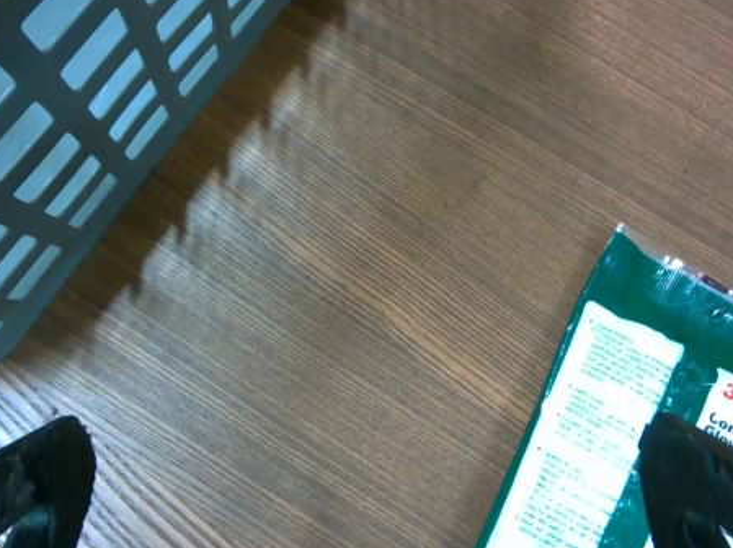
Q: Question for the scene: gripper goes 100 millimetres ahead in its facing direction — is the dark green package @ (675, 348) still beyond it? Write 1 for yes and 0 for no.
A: 1
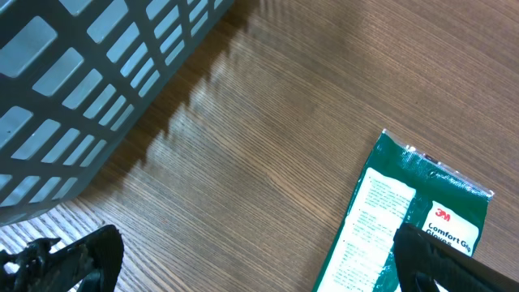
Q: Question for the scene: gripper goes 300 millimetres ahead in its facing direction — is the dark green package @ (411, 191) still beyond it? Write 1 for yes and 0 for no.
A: 0
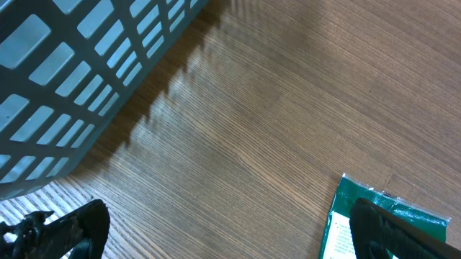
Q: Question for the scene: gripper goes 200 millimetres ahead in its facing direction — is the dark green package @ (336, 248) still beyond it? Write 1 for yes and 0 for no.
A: 0
